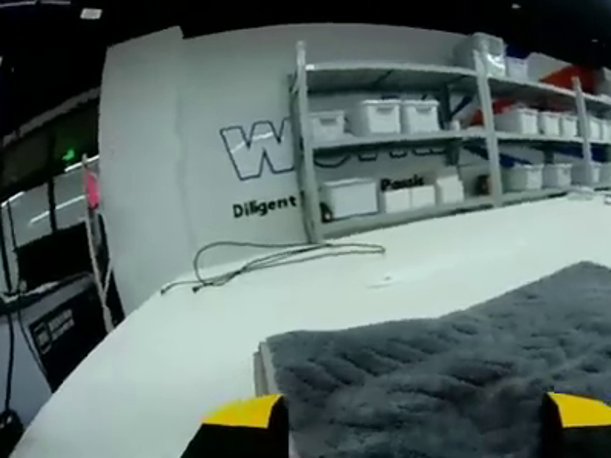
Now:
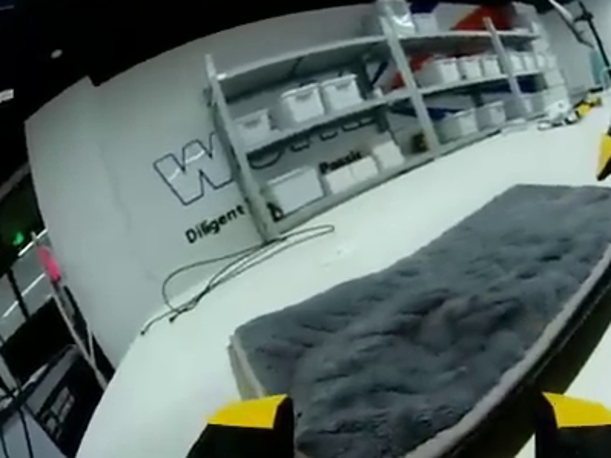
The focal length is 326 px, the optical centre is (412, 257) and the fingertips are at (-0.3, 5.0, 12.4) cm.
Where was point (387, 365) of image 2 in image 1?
[431, 432]
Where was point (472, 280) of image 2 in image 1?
[532, 358]
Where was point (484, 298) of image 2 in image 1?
[546, 384]
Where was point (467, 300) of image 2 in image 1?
[528, 382]
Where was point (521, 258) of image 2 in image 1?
[586, 347]
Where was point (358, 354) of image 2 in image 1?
[400, 409]
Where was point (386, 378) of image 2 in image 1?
[427, 447]
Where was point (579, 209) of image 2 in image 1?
out of view
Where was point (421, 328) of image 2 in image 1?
[473, 399]
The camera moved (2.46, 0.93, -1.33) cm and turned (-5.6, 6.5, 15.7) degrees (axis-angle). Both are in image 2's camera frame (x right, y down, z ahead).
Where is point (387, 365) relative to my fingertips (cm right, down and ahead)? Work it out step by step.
Same point in image 1: (431, 432)
Lens distortion: too large to triangulate
Depth by eye ≈ 14.4 cm
Right of the camera ≈ -1.2 cm
Down from the camera ≈ 5.0 cm
Offset = (right, down, depth) − fingertips = (-1.2, 5.0, 14.4) − (-0.3, 5.0, 12.4) = (-0.9, 0.0, 2.0) cm
Between the fingers? no
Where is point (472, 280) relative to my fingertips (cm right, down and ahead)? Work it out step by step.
Same point in image 1: (532, 358)
Lens distortion: too large to triangulate
Depth by eye ≈ 19.4 cm
Right of the camera = (x − centre x) × depth ÷ focal length = (472 − 412) × 19.4 ÷ 326 = 3.6 cm
Down from the camera = (y − centre y) × depth ÷ focal length = (280 − 257) × 19.4 ÷ 326 = 1.4 cm
Offset = (right, down, depth) − fingertips = (3.6, 1.4, 19.4) − (-0.3, 5.0, 12.4) = (3.9, -3.6, 7.0) cm
Between the fingers? no
